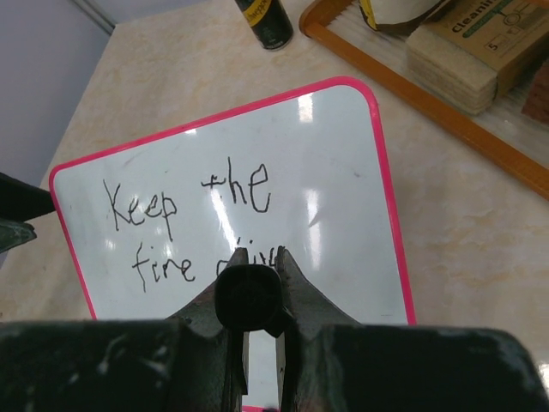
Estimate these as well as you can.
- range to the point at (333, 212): 0.26 meters
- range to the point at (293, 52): 0.51 meters
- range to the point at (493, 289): 0.30 meters
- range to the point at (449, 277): 0.32 meters
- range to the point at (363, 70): 0.42 meters
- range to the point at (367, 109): 0.23 meters
